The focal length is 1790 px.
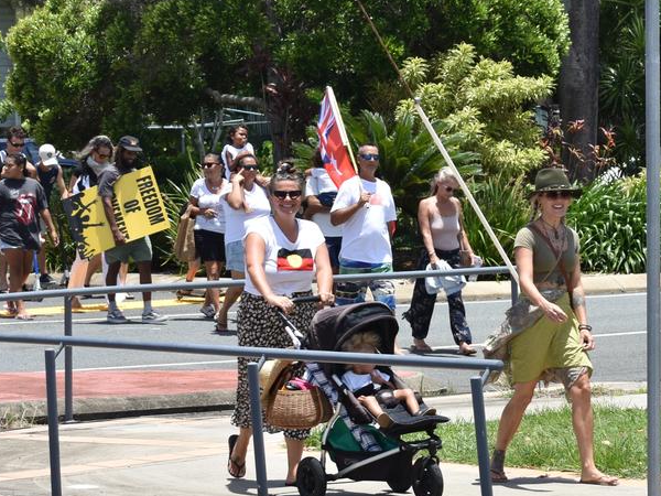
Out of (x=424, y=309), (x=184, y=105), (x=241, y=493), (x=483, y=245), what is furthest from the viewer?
(x=184, y=105)

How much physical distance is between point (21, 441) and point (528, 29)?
1776cm

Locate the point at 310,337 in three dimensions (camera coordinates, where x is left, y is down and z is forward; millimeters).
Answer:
(112, 496, 9898)

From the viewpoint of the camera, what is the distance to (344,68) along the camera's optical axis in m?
28.0

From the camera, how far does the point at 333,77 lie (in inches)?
1110

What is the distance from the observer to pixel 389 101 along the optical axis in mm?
27351

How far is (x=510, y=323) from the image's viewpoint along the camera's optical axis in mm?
10101

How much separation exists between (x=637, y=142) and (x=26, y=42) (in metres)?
10.8

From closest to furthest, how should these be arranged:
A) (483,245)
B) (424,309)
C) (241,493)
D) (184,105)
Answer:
1. (241,493)
2. (424,309)
3. (483,245)
4. (184,105)

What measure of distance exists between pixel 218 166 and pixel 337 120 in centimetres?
342

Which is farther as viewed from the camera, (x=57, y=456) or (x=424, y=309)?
(x=424, y=309)

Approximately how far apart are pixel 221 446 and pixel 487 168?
14.8m

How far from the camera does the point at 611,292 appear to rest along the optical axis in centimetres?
2359

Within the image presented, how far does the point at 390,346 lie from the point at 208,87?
21142mm

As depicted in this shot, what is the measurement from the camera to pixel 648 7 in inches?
308

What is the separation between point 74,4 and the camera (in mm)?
32336

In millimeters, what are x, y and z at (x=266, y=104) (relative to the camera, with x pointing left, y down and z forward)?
(1047, -2343, 29193)

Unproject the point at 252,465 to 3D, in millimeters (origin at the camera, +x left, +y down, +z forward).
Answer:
(469, 1319, 10892)

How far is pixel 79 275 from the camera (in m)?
20.4

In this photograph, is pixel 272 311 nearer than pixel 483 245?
Yes

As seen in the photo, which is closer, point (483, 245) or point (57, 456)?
point (57, 456)

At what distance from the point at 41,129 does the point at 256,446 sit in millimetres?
24275

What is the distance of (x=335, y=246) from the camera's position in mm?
18846
